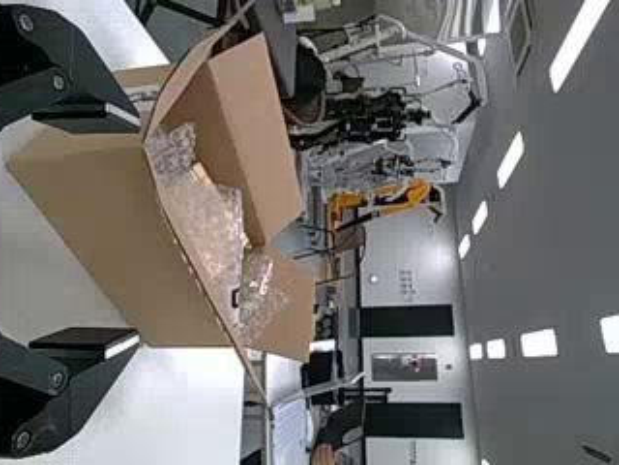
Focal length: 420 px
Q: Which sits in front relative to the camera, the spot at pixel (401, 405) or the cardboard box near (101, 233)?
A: The cardboard box near (101, 233)
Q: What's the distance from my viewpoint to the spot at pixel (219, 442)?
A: 2.0 feet
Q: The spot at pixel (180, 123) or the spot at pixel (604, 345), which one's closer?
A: The spot at pixel (180, 123)
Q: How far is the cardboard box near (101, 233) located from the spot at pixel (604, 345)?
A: 13.4 feet
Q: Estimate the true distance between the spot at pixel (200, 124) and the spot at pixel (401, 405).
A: 28.2 feet
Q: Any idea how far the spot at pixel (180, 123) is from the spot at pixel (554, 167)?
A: 15.2 feet
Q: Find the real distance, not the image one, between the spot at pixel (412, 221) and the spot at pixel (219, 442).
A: 27.1 feet
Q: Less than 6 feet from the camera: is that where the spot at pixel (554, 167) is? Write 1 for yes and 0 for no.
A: 0
